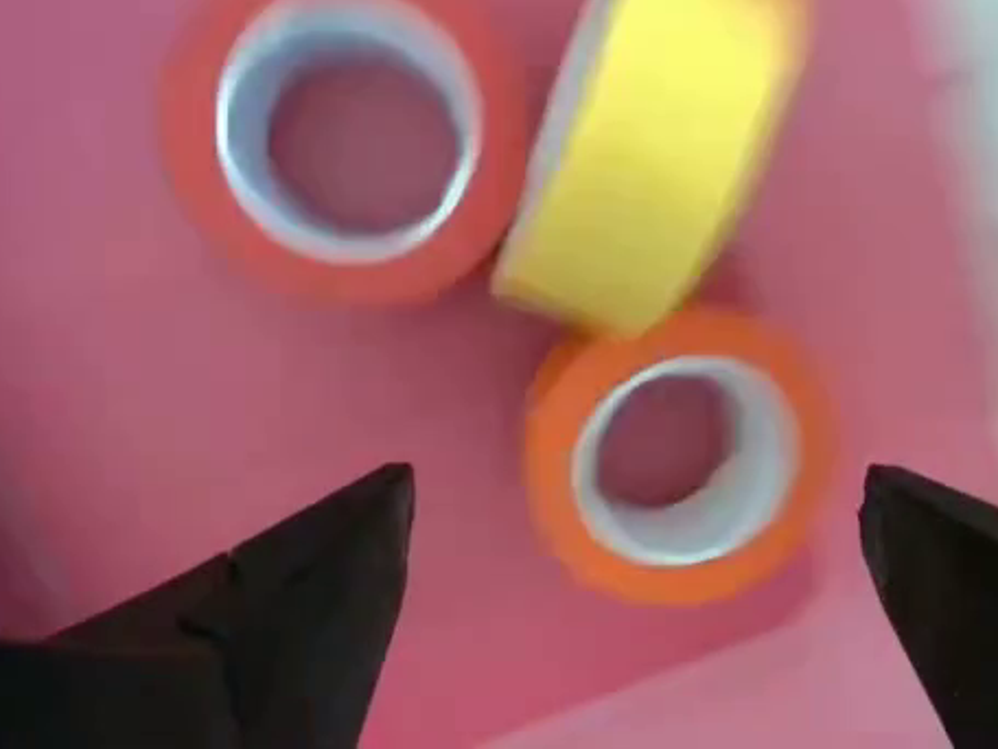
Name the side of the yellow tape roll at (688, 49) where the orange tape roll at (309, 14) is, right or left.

left

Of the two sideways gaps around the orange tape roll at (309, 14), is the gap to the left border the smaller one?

yes

